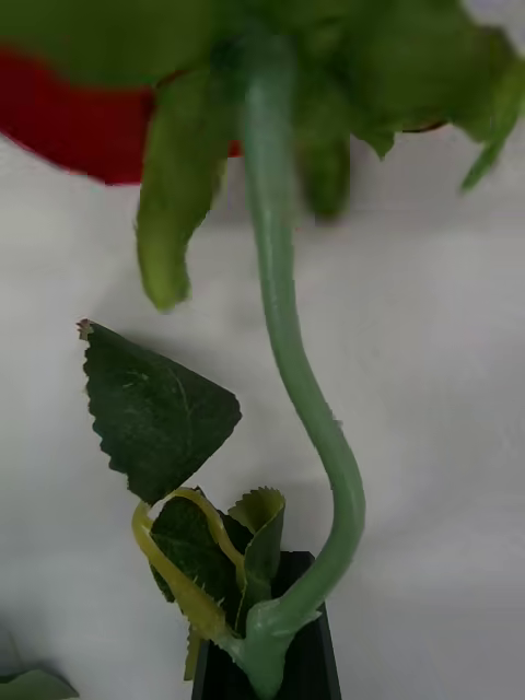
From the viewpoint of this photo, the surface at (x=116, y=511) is 0.11 m away.
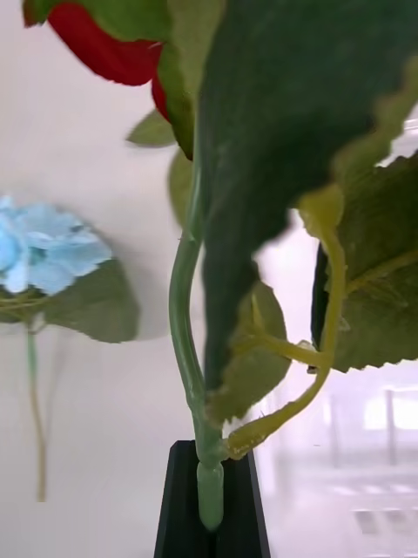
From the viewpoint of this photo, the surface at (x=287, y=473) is 0.32 m away.
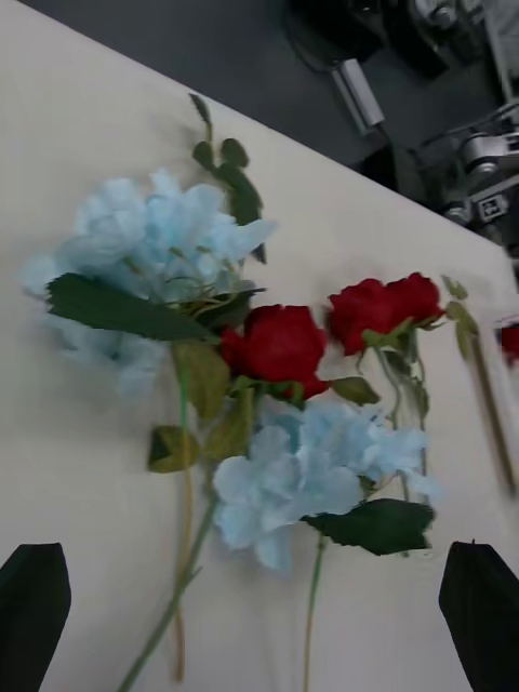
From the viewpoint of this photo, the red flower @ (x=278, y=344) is 0.31 m away.
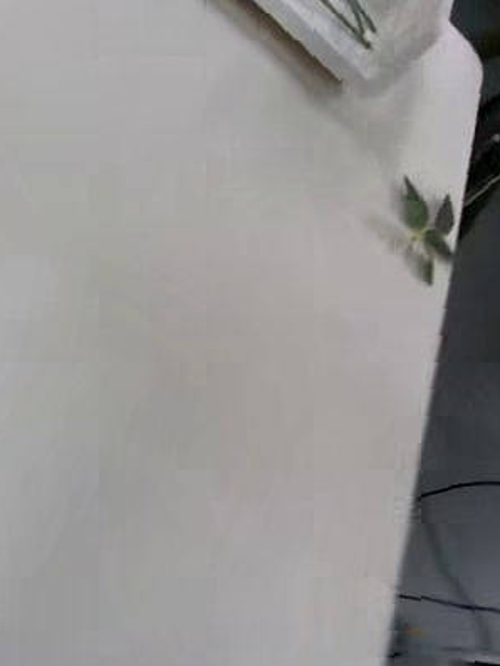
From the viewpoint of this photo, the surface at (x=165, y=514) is 0.38 m away.
